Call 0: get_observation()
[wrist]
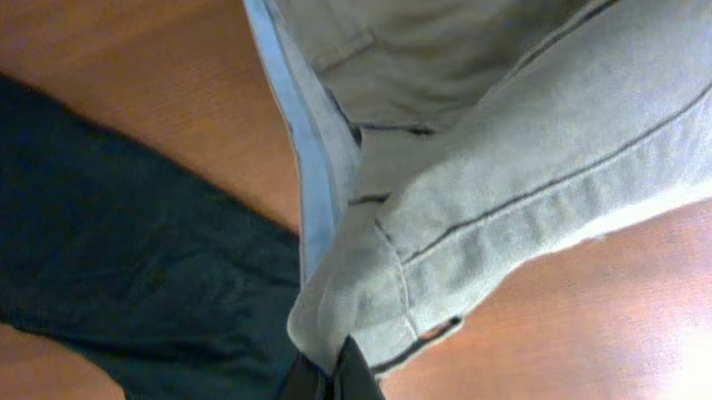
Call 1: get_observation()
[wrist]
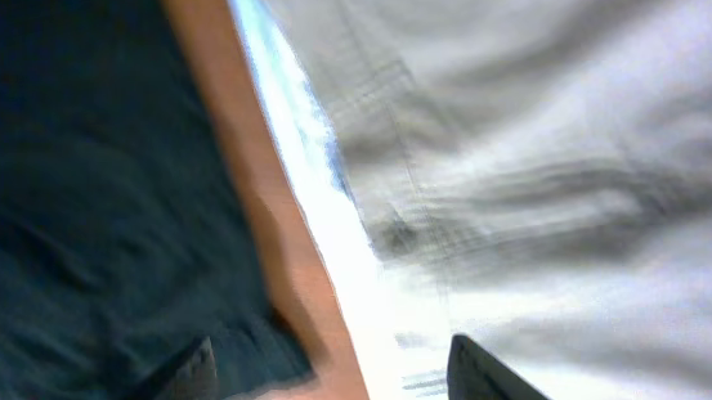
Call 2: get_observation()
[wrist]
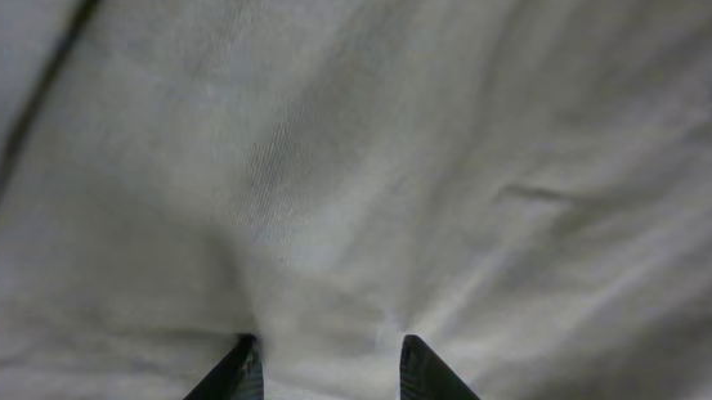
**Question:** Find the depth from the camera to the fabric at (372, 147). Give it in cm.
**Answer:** About 10.2 cm

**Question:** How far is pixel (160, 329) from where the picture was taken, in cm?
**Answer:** About 11.1 cm

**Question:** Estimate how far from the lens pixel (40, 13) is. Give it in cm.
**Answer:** About 8.0 cm

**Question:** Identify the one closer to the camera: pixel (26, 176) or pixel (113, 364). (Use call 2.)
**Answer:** Pixel (26, 176)

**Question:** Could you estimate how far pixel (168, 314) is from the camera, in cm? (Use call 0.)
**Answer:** About 40.6 cm

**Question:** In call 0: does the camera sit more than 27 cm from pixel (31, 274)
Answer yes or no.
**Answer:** Yes

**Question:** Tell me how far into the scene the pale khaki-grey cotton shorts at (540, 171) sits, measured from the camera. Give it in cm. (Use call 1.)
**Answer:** About 24.8 cm

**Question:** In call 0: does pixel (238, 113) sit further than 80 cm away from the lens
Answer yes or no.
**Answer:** No

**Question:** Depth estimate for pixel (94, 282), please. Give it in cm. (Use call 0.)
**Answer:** About 41.1 cm

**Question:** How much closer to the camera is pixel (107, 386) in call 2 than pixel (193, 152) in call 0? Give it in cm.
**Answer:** 26.8 cm

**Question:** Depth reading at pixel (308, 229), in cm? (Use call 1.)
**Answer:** About 27.4 cm

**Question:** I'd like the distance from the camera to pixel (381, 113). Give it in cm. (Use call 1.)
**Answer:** About 25.2 cm

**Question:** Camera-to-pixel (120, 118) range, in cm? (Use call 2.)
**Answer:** About 9.0 cm

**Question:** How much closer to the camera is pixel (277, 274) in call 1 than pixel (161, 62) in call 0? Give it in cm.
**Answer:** 9.2 cm

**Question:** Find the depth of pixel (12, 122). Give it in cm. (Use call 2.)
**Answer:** About 8.6 cm

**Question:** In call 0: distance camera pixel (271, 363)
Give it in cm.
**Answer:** About 39.4 cm

